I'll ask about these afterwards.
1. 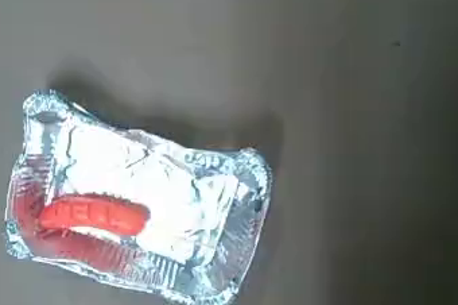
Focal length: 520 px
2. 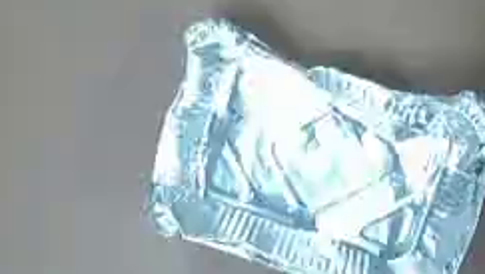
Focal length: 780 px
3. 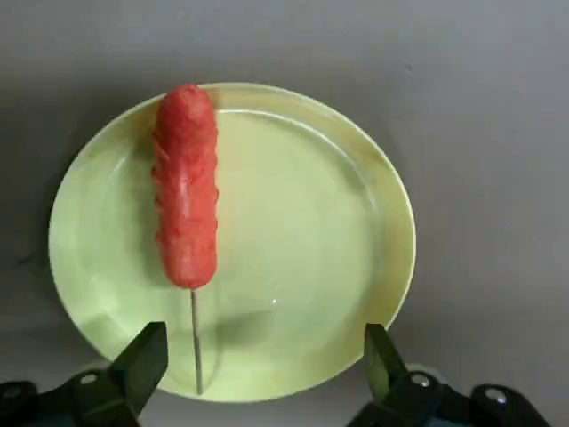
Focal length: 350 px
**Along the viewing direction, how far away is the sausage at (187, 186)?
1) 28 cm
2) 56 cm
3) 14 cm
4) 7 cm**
3) 14 cm

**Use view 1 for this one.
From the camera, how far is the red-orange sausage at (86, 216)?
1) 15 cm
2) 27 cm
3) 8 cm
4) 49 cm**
4) 49 cm

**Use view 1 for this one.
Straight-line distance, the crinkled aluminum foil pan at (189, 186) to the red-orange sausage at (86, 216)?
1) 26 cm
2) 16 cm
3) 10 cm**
3) 10 cm

